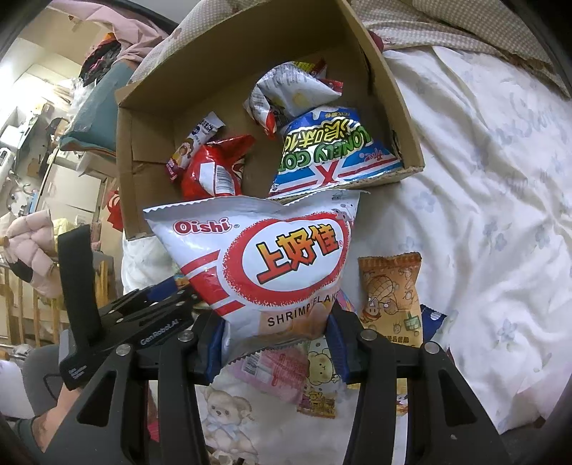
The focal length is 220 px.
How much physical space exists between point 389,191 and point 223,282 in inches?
6.58

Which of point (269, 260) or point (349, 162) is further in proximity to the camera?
point (349, 162)

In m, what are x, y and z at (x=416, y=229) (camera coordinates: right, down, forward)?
(0.117, -0.007, 0.159)

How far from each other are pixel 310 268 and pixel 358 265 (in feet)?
0.351

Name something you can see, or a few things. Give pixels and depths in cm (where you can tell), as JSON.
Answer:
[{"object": "orange peanut packet", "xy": [391, 297], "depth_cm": 14.0}, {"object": "white flowered bedspread", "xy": [483, 200]}, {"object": "blue Lonely God bag", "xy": [333, 150], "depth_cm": 15.3}, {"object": "pink packet", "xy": [275, 372], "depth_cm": 18.8}, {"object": "white crumpled bag", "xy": [290, 89], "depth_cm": 15.4}]

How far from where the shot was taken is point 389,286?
0.142 metres

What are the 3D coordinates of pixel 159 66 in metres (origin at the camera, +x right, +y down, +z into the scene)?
(-0.127, -0.184, 0.156)

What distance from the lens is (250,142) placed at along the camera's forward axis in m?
0.220

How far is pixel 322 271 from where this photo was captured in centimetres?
9.1

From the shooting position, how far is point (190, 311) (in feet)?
0.502

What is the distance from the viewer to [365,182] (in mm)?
121

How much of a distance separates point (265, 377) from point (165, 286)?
0.145 m

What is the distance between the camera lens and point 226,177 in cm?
20.0

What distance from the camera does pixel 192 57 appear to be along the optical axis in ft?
0.529

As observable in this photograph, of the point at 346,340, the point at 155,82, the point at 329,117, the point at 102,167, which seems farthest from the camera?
the point at 102,167

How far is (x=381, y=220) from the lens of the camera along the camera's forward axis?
6.96 inches

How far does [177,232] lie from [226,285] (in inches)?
1.08

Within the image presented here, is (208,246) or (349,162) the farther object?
(349,162)
